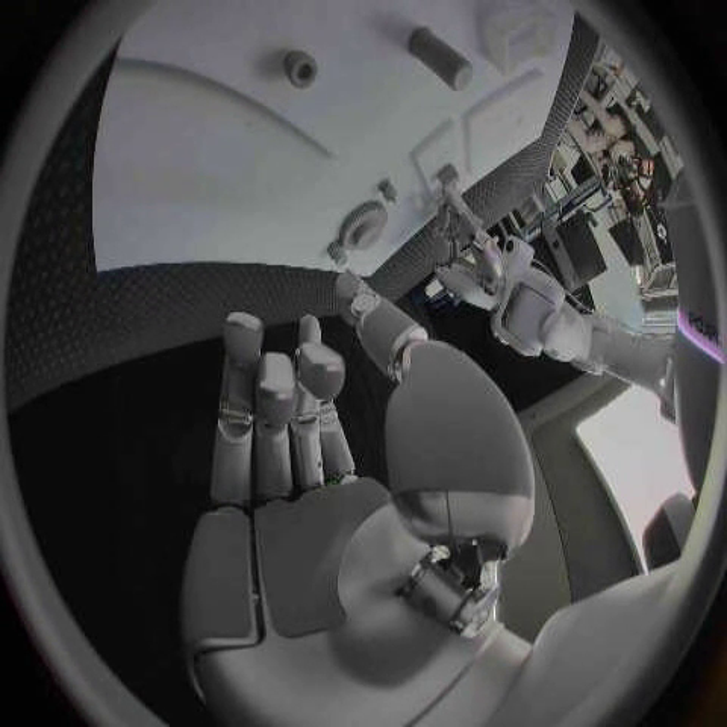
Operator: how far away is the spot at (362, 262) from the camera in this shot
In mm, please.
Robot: 323 millimetres.
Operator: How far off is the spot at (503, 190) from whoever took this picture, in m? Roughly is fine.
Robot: 0.32 metres.
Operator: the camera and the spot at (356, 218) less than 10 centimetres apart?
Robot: No.
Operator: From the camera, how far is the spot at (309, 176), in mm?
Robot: 128 millimetres.
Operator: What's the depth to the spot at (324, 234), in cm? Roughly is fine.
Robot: 20 centimetres.
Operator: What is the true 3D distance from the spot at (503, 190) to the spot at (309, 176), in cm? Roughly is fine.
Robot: 45 centimetres.
